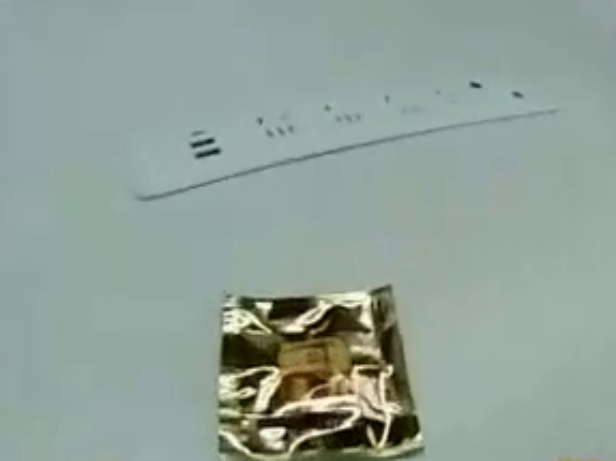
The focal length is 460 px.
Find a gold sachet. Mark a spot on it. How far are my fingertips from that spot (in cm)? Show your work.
Where the fingertips would meet: at (329, 441), depth ≈ 12.4 cm
Gold sachet: at (312, 367), depth ≈ 15.0 cm
Ahead = object depth − fingertip depth = 15.0 − 12.4 = 2.6 cm
Right of the fingertips ≈ -0.6 cm
Down from the fingertips ≈ -1.6 cm
Distance = √(ahead² + right² + down²) = √(2.6² + (-0.6)² + (-1.6)²) = 3.1 cm
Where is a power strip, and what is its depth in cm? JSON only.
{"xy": [179, 159], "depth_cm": 21.6}
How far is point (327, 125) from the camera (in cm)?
24.8
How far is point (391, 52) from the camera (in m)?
0.327
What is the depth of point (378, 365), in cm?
15.3
